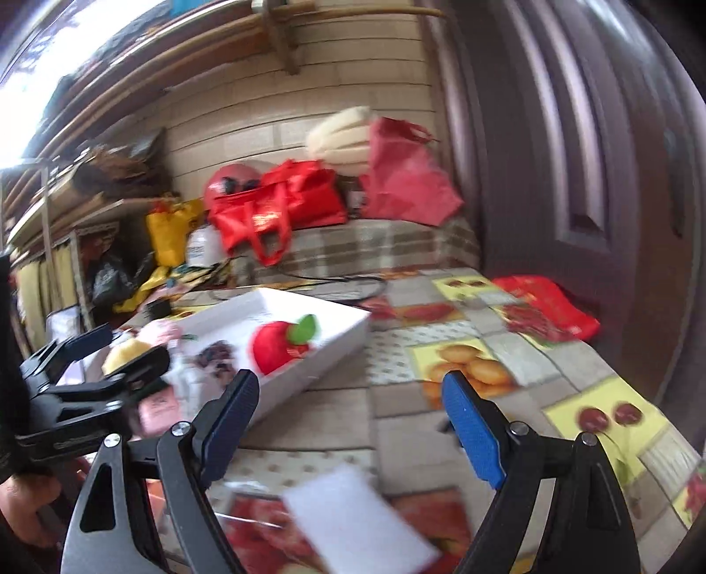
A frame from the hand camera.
Estimate the real-world distance between the tray seen at (348, 334) and point (126, 398). Answer in cm. Leave out the unit.
24.9
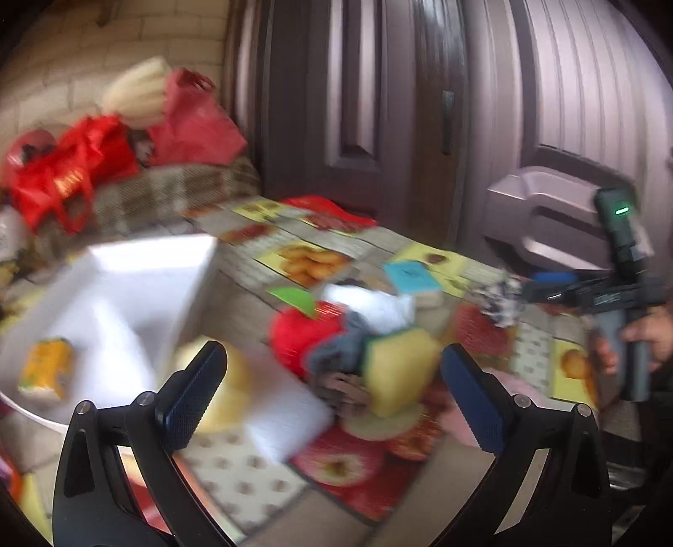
Estimate the real-world distance between point (407, 444) and the white foam block seen at (290, 416). Answer in cm. Leave out the unit.
8.2
